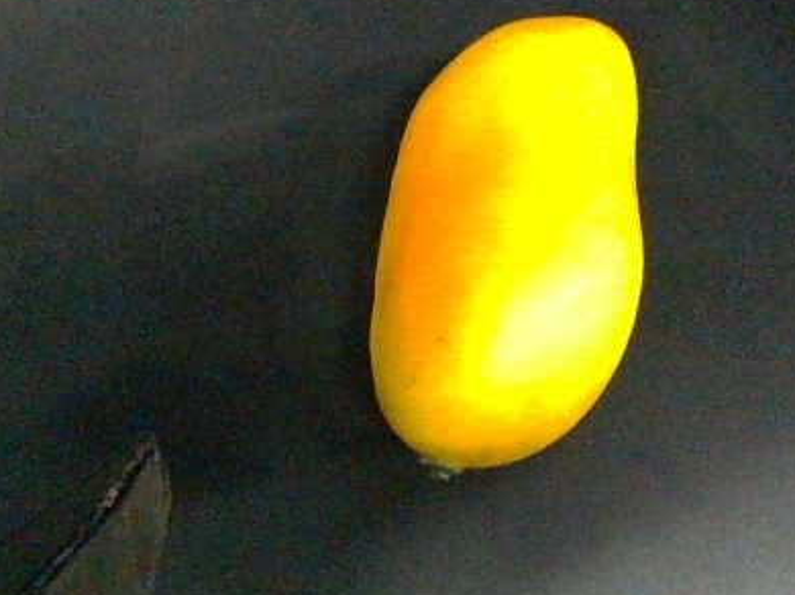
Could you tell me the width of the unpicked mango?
5.8 cm.
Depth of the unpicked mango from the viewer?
16.7 cm.
